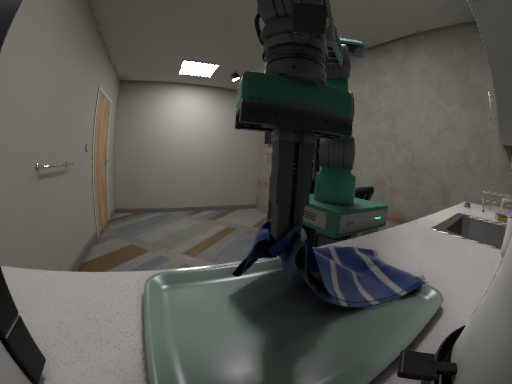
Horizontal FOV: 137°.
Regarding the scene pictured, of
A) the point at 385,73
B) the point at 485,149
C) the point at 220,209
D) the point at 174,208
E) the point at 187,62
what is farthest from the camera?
the point at 220,209

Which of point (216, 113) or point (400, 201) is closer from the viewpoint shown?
point (400, 201)

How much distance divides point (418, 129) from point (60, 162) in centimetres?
328.3

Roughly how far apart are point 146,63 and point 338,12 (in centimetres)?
282.1

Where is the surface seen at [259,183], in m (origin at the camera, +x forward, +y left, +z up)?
(4.680, -0.076, 0.186)

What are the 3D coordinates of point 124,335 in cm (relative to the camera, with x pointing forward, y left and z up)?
(14.2, 12.3, -13.4)

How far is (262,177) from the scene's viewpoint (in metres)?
4.553

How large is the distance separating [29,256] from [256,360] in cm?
156.1

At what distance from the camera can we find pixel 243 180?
4.628 m

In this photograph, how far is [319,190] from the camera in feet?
2.211

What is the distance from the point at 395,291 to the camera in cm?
22.0

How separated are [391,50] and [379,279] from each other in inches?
101.68

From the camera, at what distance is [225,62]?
9.405 ft

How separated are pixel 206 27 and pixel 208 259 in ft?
8.553

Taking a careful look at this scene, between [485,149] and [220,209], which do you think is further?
[220,209]

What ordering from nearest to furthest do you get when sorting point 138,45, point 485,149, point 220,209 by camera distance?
point 485,149 → point 138,45 → point 220,209

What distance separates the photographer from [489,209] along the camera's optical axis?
745 millimetres

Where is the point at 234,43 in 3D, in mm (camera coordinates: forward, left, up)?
(2276, 275, 1898)

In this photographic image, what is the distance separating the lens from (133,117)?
3.431 metres

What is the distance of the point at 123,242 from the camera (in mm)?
2335

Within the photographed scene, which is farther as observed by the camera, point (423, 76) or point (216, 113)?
point (216, 113)

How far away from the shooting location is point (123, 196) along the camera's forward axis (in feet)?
11.743

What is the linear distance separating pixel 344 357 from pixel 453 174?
2030mm
